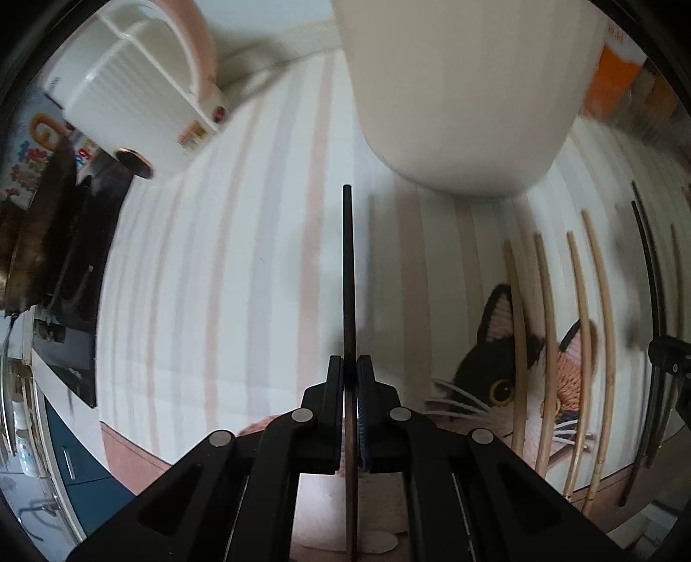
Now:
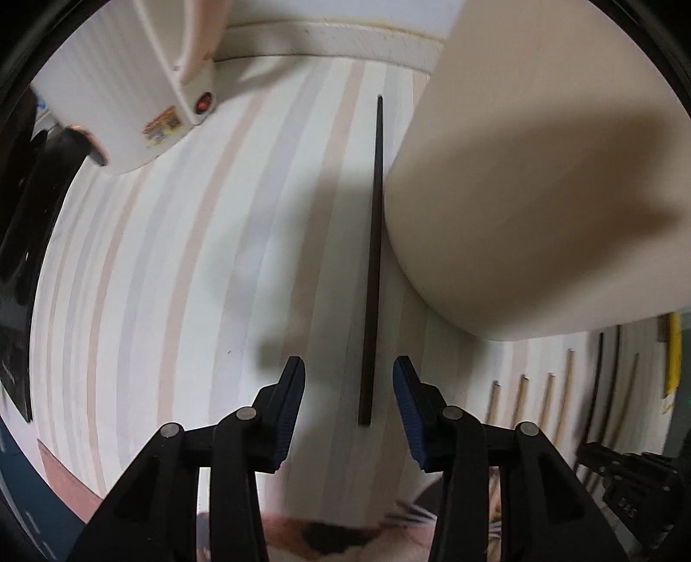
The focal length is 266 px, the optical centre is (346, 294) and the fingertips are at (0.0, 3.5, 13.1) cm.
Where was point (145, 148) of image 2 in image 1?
[183, 155]
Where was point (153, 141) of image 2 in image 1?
[188, 148]
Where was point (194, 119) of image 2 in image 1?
[215, 127]
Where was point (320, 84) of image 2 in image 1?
[303, 77]
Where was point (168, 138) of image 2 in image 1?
[198, 144]
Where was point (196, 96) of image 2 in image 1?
[212, 109]
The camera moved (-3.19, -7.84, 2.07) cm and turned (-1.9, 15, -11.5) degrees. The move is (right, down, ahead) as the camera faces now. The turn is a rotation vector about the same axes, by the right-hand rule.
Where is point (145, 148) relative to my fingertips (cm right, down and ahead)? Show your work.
In image 1: (183, 155)
Lens distortion: too large to triangulate
Depth by eye ≈ 14.4 cm
Right of the camera ≈ -16.3 cm
Down from the camera ≈ -11.8 cm
From the fingertips = (right, down, depth) − fingertips = (-16.3, -11.8, 14.4) − (0.0, 3.5, 13.1) = (-16.3, -15.3, 1.3) cm
If I closed now, would that point be between the fingertips? no
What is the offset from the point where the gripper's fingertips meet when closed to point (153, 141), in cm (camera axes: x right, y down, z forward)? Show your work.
In image 1: (188, 148)
Lens distortion: too large to triangulate
Depth by eye ≈ 14.3 cm
Right of the camera ≈ -15.5 cm
Down from the camera ≈ -12.3 cm
From the fingertips = (right, down, depth) − fingertips = (-15.5, -12.3, 14.3) − (0.0, 3.5, 13.1) = (-15.5, -15.8, 1.2) cm
If I closed now, would that point be between the fingertips? no
